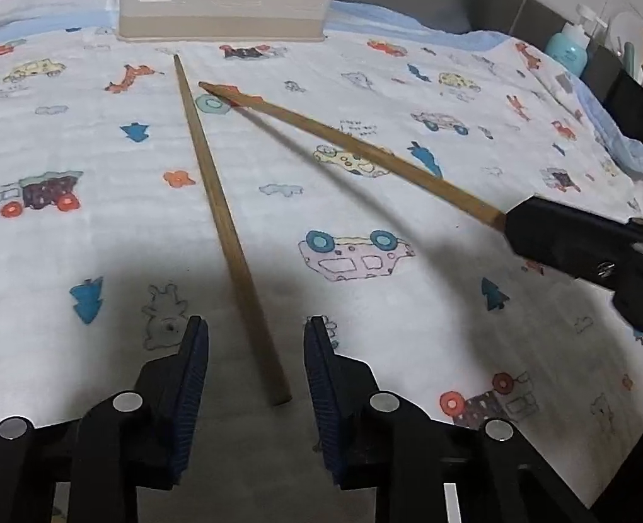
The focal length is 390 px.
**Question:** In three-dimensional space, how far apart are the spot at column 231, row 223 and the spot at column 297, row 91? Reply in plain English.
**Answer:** Measured point to point, the spot at column 231, row 223 and the spot at column 297, row 91 are 5.3 inches apart.

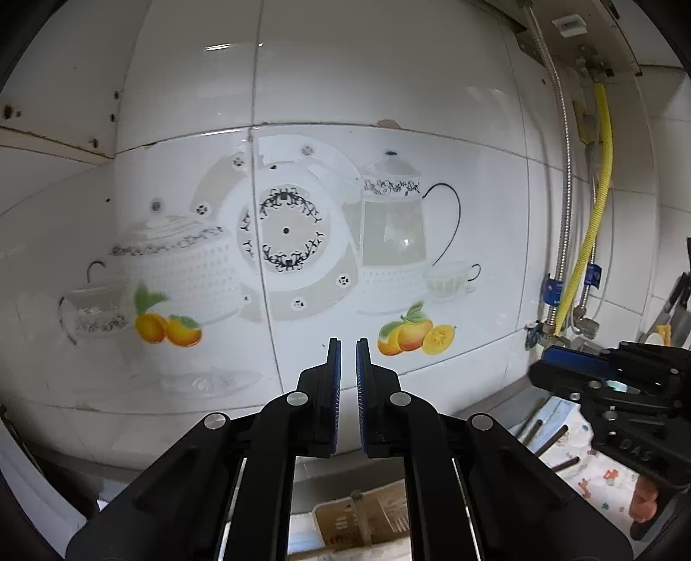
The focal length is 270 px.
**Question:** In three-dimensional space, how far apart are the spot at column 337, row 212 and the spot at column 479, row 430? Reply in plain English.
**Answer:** Measured point to point, the spot at column 337, row 212 and the spot at column 479, row 430 are 7.4 inches apart.

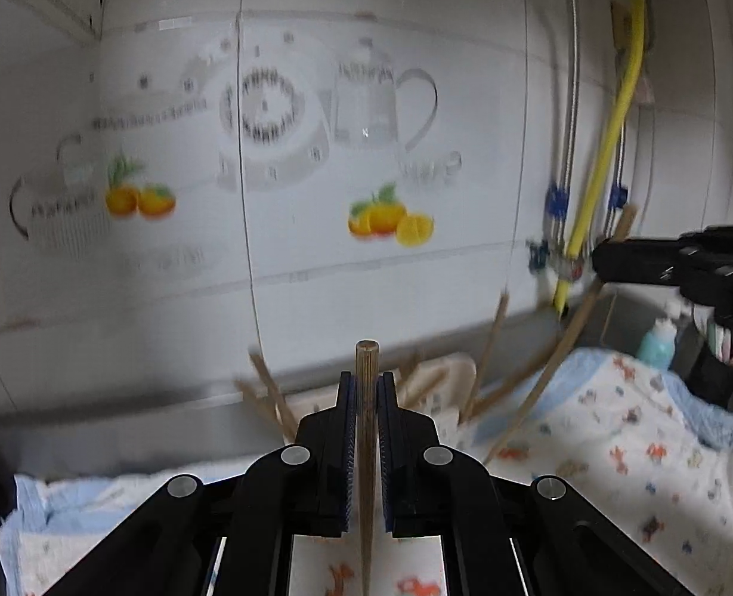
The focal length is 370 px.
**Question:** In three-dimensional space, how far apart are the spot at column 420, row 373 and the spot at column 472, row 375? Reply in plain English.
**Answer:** Measured point to point, the spot at column 420, row 373 and the spot at column 472, row 375 are 2.1 inches apart.

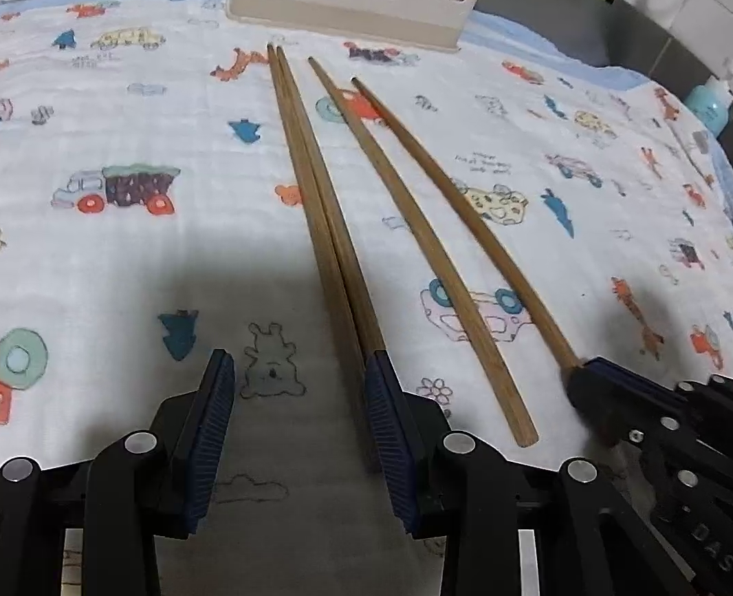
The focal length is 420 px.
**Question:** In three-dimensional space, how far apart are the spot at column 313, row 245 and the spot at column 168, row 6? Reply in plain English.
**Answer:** Measured point to point, the spot at column 313, row 245 and the spot at column 168, row 6 are 9.6 inches apart.

